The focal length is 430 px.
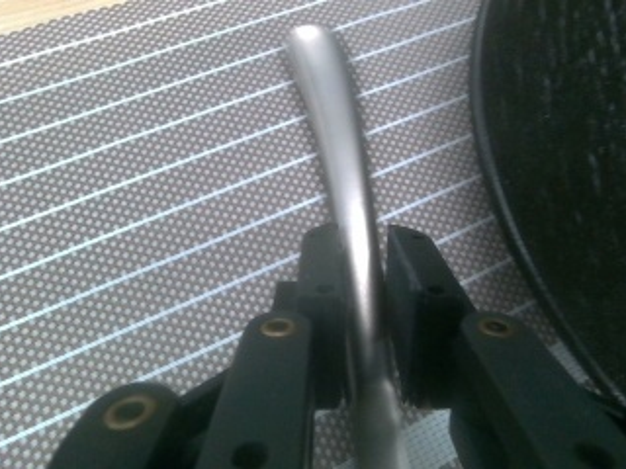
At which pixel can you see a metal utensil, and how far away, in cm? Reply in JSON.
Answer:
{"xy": [329, 108], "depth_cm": 10.7}

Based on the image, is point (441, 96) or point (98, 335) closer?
point (98, 335)

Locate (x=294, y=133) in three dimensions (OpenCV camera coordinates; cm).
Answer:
(-0.5, -2.9, 12.2)

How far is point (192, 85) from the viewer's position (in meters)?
0.126

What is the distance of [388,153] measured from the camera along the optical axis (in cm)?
12.4

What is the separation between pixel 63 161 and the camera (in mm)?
117

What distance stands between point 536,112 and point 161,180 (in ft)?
0.335

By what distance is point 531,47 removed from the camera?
0.115m

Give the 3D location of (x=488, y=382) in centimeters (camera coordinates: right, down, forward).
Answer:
(2.5, 2.1, 5.9)

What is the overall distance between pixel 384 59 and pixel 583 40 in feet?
0.193

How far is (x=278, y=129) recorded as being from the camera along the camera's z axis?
0.124m

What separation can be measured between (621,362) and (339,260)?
6.4 centimetres

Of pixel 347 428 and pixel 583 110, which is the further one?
pixel 583 110

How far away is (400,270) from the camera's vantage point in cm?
8.5

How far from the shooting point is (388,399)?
8.6 centimetres

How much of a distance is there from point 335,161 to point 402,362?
0.052 meters

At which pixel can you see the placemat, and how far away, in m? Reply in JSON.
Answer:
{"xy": [104, 176], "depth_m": 0.116}

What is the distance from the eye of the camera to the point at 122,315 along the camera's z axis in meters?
0.105

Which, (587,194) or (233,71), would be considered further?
(233,71)
